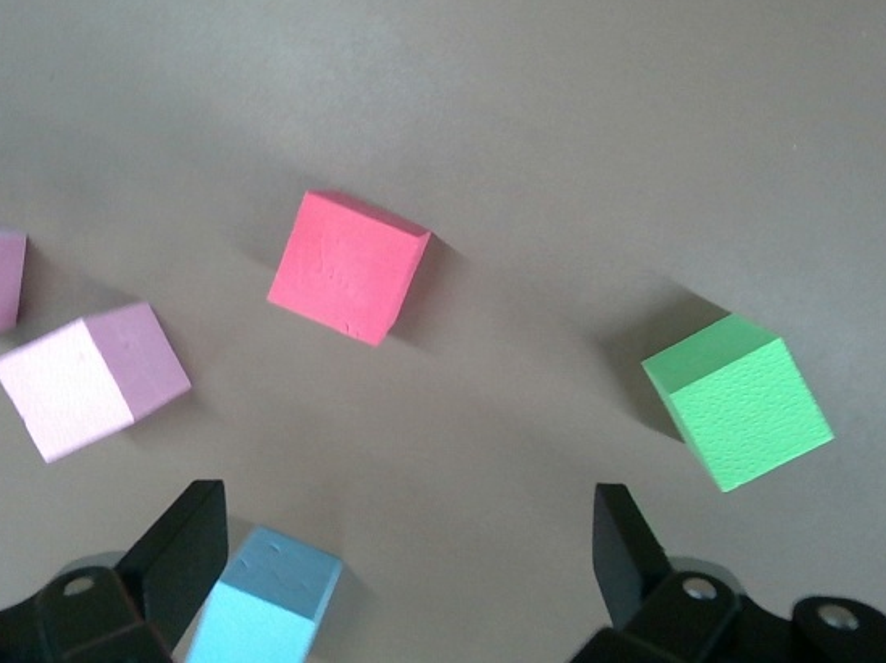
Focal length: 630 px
- Lateral offset direction of the pink block at (352, 255) relative to the TCP: left or right? Tell me briefly.
- Left, judging by the image.
- if the hand moves 30 cm straight ahead, does it still fall short of the pink block at (352, 255)
(Y/N)
- N
- The pink block at (352, 255): does the gripper go up or down in its camera picture to point straight at it? Tell me briefly.
- Up from the camera's view.
- With depth held fixed, what translation aligns the gripper with the blue block at (273, 591), in centimetres? Tell me briefly.
- Shift it 9 cm to the left and 13 cm down.
- Compute the distance between the fingertips and the green block at (736, 396). Report lengths in centimetres. Tell me briefly.
- Roughly 21 cm.
